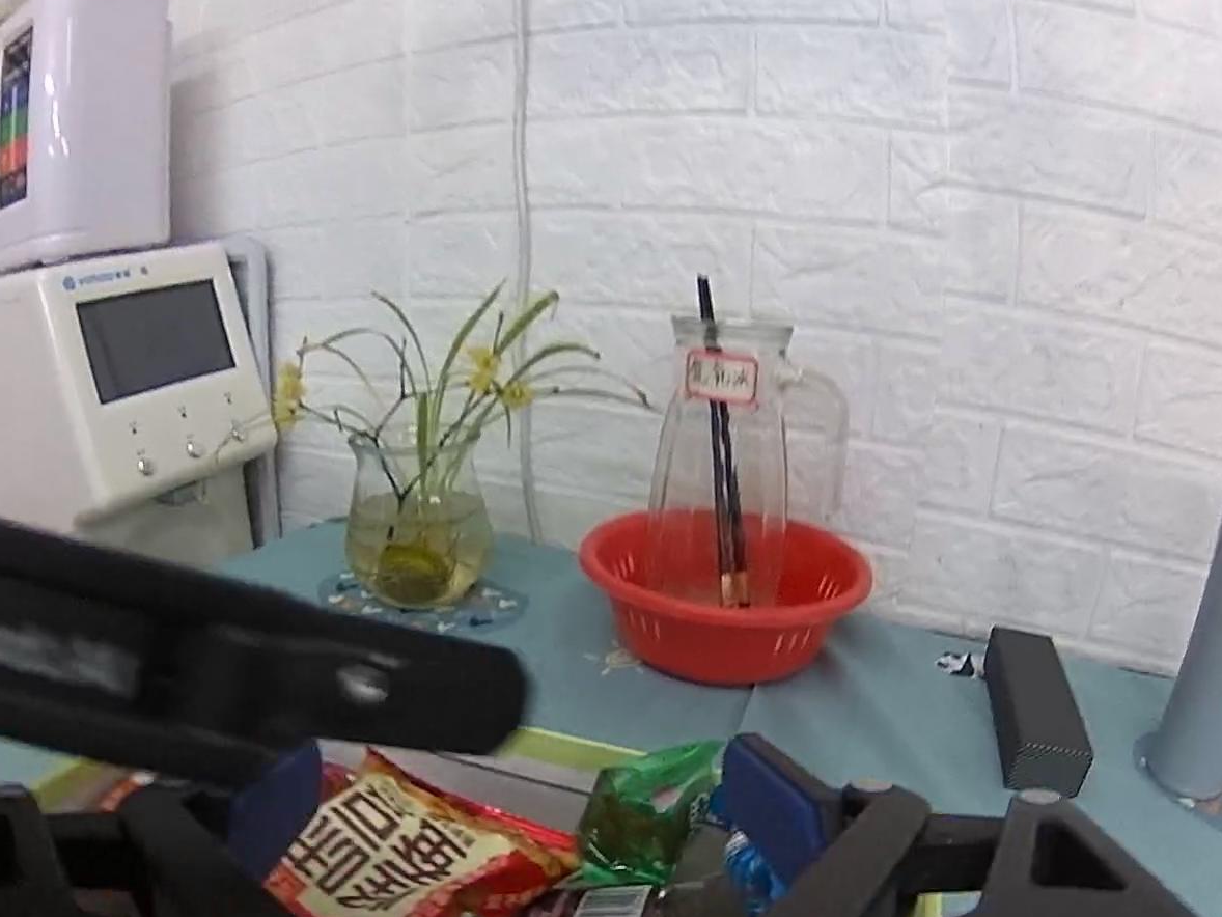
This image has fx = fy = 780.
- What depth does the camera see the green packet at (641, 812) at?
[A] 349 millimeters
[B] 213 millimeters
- B
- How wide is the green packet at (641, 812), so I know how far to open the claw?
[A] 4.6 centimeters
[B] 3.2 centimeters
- B
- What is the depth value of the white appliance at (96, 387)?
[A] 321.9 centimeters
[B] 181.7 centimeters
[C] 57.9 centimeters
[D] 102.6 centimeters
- C
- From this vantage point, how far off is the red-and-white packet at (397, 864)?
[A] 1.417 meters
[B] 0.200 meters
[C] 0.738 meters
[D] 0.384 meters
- B
